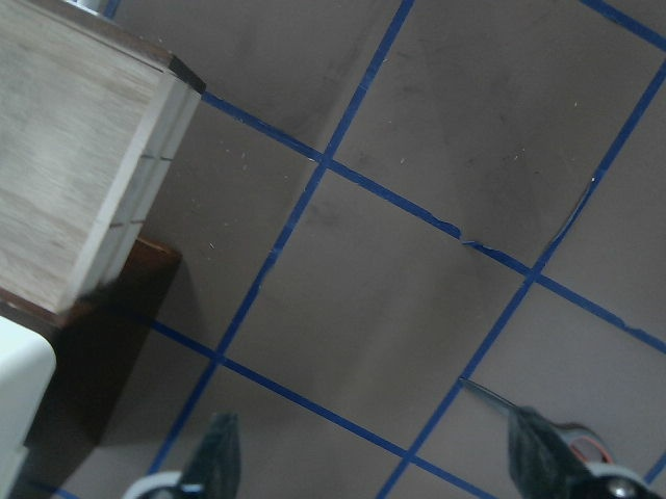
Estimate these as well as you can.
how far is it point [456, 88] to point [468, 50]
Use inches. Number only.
1.4
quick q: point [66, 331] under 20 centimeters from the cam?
no
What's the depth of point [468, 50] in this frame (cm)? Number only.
44.4
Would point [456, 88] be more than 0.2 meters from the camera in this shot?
yes
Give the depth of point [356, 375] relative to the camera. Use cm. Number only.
51.3
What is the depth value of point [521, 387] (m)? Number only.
0.507
